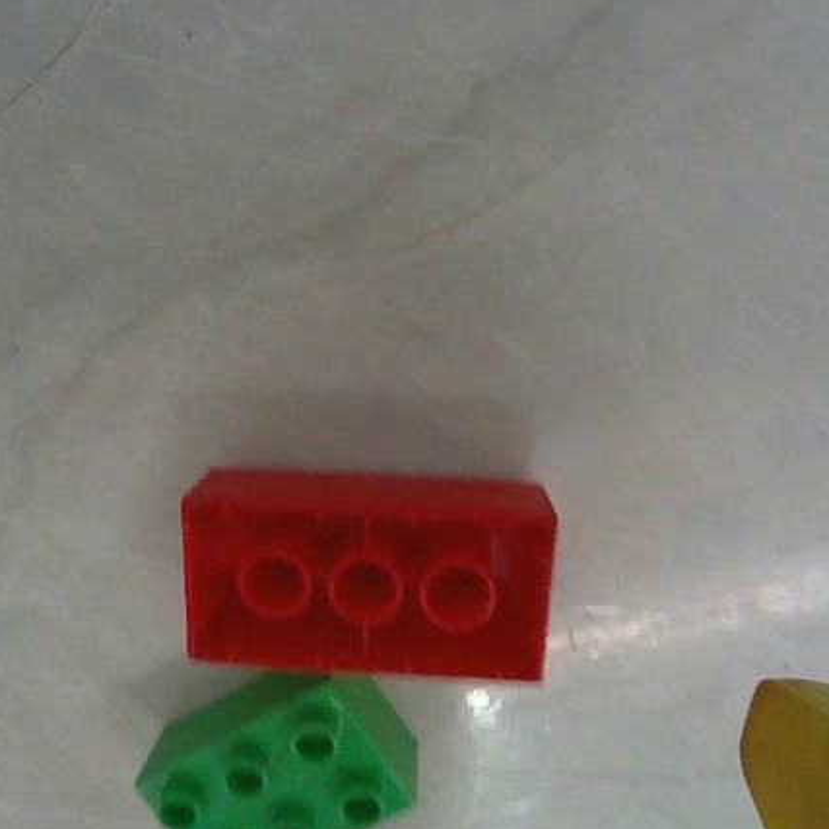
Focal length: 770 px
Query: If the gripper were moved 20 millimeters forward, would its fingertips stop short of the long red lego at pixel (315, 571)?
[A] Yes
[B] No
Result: [A]
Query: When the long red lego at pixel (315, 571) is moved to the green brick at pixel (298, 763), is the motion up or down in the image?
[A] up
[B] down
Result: [B]
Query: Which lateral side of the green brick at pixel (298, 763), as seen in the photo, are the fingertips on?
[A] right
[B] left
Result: [A]
